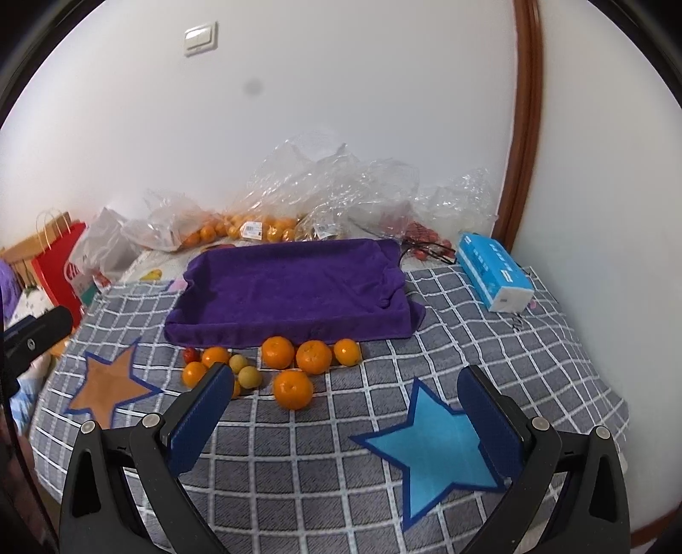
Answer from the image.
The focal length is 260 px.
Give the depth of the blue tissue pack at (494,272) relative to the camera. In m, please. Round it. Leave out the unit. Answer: 0.37
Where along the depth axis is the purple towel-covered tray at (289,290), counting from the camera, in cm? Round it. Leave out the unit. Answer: 41
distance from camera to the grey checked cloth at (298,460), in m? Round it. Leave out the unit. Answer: 0.21
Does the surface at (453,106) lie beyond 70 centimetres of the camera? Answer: no
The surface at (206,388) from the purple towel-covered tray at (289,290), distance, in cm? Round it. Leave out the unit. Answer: 33
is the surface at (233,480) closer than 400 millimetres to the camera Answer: yes
